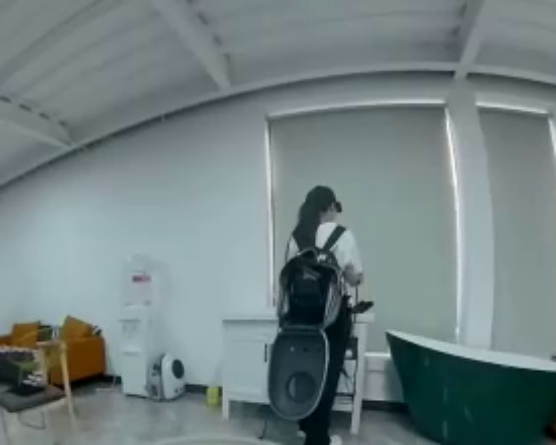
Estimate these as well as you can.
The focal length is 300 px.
Operator: What is the depth value of the spot at column 126, row 221, in feet? Number only.
Robot: 12.8
Operator: Is the camera closer to the spot at column 3, row 304 than to the spot at column 150, row 83? Yes or no?
Robot: No
Operator: Which is nearer in depth, the spot at column 168, row 120 or the spot at column 81, row 81?
Robot: spot at column 81, row 81
Operator: Estimate depth: the spot at column 352, row 148. (in feet) Number only.
Robot: 12.0
Operator: I want to know how far the spot at column 328, row 172 is from the spot at column 126, row 221. (in feet) Number only.
Robot: 8.6
Operator: What depth does the camera see the spot at column 328, row 172 at, in feet? Number only.
Robot: 12.0
Operator: how far apart the spot at column 168, row 120 and the spot at column 150, row 83
(in feet) Number only.
Robot: 2.0
